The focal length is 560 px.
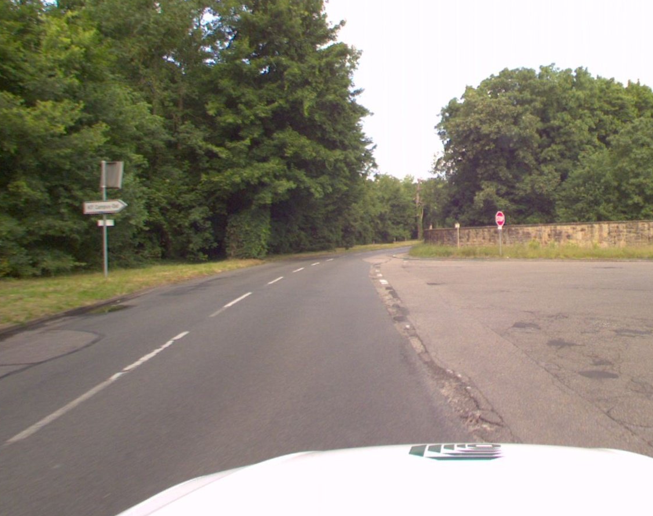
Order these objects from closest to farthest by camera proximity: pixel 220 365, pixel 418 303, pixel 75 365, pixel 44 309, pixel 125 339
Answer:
pixel 220 365
pixel 75 365
pixel 125 339
pixel 418 303
pixel 44 309

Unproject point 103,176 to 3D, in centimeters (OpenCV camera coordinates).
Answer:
(-853, -329, 2501)

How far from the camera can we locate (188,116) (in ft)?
125

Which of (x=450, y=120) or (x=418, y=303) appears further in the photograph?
(x=450, y=120)

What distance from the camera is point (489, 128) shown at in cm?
5239

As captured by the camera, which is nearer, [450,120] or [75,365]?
[75,365]

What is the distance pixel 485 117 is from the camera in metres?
53.8

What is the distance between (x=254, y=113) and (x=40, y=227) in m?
13.6

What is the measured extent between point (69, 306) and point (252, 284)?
5.76 m

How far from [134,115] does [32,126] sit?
6068mm

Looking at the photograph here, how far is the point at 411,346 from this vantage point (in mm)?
7393

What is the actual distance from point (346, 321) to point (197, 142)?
2676 centimetres

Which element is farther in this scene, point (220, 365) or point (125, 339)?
point (125, 339)

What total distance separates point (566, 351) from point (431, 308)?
4192 mm

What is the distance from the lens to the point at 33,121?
75.0ft

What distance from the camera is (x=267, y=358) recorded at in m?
7.10

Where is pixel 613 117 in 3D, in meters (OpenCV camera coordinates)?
(32.47, -15.67, 57.48)

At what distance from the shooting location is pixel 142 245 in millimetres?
37570

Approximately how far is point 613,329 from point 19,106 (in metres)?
20.0

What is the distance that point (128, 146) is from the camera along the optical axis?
102 feet

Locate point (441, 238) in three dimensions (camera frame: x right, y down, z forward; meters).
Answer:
(10.33, -1.64, 47.97)

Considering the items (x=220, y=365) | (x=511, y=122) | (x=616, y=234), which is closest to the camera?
(x=220, y=365)

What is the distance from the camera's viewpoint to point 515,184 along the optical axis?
181 ft
